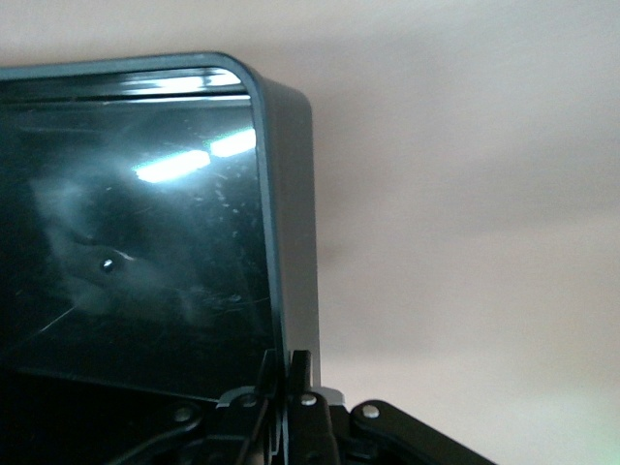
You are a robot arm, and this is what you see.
* **real distance the wall located at <363, 193> to the spot at pixel <157, 352>:** 0.175 m.
* **depth to the wall located at <363, 193>:** 0.253 m.
* **the spot at pixel <409, 30> observed depth:** 0.209 m.
* **farther one between the spot at pixel <227, 152> and the spot at pixel <157, 352>:** The spot at pixel <157, 352>.
* **dist the spot at pixel <188, 307> to the spot at pixel <596, 265>:** 0.282 m.
